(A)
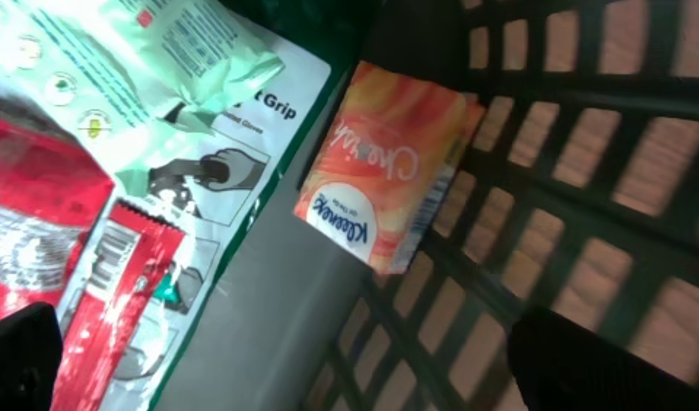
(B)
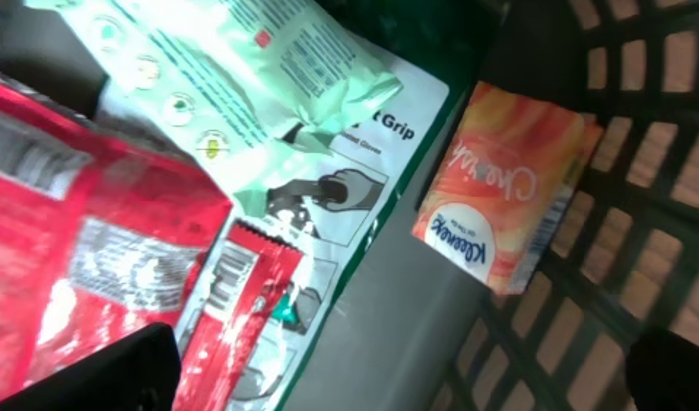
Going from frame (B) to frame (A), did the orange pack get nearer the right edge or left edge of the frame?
Left edge.
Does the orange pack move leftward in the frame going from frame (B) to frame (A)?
Yes.
